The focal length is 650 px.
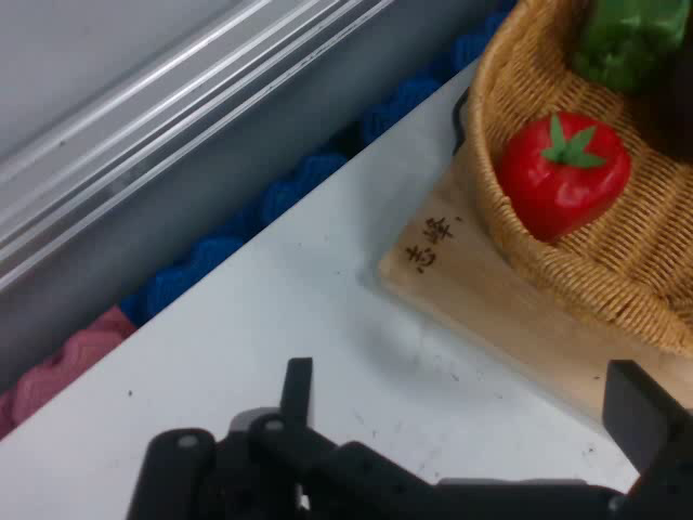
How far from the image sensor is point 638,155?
0.451 metres

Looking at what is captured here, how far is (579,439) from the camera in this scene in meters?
0.383

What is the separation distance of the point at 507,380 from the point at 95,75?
34.2 centimetres

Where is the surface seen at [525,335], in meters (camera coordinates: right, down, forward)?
(0.109, 0.047, 0.403)

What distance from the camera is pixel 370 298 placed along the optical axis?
0.413 m

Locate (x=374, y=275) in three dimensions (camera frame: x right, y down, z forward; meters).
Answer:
(0.017, 0.011, 0.420)

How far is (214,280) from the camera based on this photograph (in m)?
0.415

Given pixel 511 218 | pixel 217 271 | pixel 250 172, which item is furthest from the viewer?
pixel 250 172

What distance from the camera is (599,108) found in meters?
0.466

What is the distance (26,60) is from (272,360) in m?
0.243

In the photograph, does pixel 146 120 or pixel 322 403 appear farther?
pixel 146 120

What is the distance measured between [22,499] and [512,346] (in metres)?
0.292

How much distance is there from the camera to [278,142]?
2.103 ft

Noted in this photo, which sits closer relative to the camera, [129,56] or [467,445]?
[467,445]

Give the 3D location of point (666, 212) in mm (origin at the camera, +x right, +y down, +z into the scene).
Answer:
(209, -30, 433)

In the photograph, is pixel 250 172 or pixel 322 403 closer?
pixel 322 403

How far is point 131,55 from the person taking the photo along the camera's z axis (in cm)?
46.9

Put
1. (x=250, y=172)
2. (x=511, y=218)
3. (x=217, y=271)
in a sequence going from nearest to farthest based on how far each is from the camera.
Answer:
(x=511, y=218), (x=217, y=271), (x=250, y=172)

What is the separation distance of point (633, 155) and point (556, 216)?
0.101 meters

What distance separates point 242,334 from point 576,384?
0.665ft

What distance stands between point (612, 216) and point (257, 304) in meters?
0.236

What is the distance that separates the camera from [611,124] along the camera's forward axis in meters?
0.461

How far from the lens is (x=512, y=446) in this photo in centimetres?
38.0
